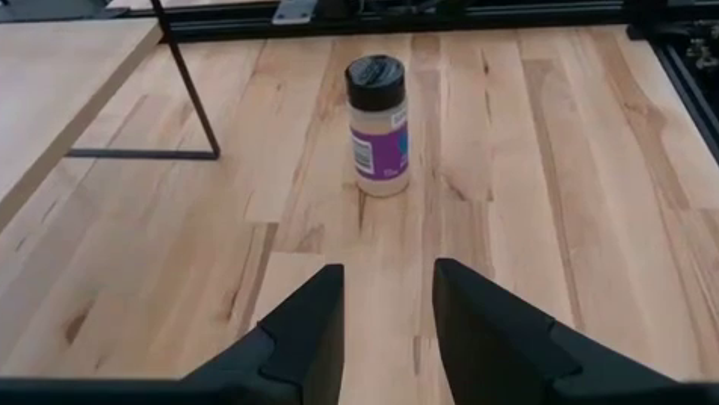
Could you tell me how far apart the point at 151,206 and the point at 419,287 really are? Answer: Around 25.8 cm, point to point.
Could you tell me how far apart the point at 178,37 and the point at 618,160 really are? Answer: Around 56.2 cm, point to point.
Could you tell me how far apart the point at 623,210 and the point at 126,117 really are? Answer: Around 51.6 cm, point to point.
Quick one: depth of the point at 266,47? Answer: Looks like 63.6 cm.
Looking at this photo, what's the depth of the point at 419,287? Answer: About 36.0 cm.
